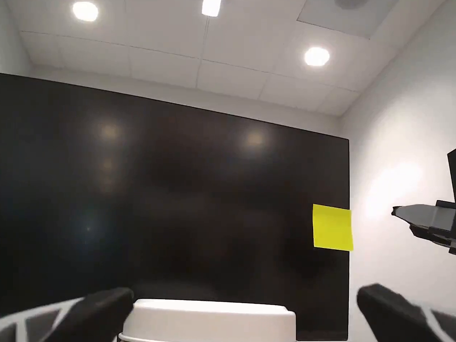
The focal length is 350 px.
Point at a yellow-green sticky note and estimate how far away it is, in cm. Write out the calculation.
Location: (331, 222)
Edges: (332, 207), (332, 248)
Span in the image = 248 - 207 = 41 px
Physical span ~ 7.2 cm
Depth = focal length * physical span / span in the image = 350 * 7.2 / 41 = 61.5 cm
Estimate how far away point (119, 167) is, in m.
0.511
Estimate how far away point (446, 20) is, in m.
2.115
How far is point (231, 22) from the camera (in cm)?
254.6
